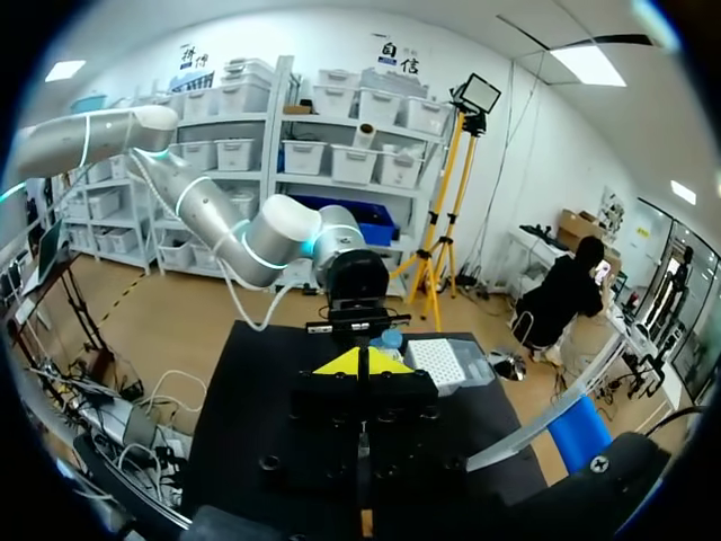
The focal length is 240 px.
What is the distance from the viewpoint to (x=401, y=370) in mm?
84

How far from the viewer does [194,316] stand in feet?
4.695

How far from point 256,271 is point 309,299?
159.9 cm

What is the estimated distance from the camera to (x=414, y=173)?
1503 millimetres

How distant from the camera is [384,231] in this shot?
64.84 inches

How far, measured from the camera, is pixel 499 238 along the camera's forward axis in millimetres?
2383

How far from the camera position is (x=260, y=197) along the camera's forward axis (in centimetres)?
149.3

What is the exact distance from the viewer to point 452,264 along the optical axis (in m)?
1.997

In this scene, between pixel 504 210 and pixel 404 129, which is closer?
pixel 404 129

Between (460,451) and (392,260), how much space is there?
1.855m

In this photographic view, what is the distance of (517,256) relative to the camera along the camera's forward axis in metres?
2.418

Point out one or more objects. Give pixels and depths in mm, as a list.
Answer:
- tip box [450,361]: 476 mm

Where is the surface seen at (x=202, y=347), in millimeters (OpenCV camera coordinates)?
(-1071, 554, 1222)

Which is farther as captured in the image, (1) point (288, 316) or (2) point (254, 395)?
(1) point (288, 316)

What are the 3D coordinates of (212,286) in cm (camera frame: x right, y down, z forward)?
(-133.0, 20.4, 175.8)

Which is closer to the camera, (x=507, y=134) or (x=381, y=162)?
(x=381, y=162)

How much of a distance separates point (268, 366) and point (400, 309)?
63.33 inches

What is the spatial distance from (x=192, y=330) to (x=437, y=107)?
2.277m
